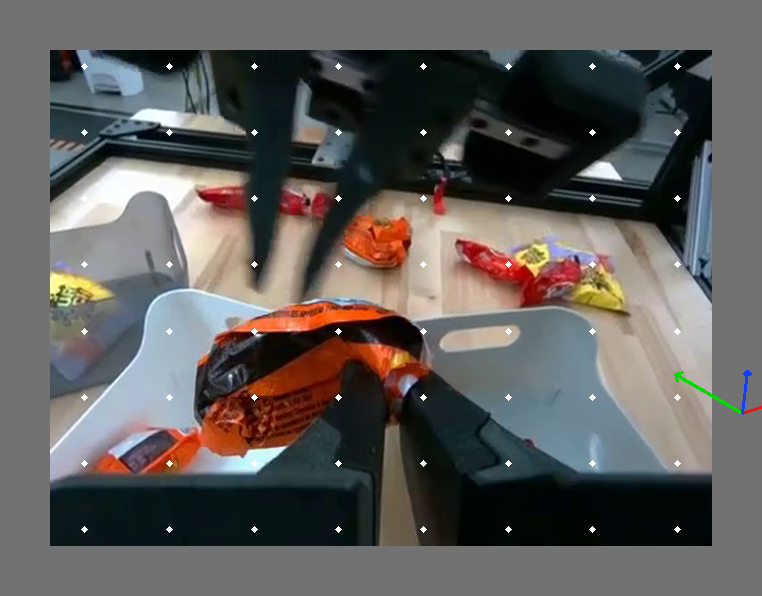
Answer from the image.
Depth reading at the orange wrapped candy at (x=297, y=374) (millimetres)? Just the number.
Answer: 109
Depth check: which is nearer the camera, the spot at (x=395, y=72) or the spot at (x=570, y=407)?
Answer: spot at (x=395, y=72)
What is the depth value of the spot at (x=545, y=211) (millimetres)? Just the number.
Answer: 587
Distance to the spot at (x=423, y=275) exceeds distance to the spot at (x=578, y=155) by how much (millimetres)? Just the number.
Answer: 292
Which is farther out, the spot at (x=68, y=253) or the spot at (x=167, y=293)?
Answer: spot at (x=68, y=253)
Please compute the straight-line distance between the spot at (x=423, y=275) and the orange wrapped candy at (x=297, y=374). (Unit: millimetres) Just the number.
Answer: 355
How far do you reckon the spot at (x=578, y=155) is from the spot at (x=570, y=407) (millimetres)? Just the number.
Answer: 215
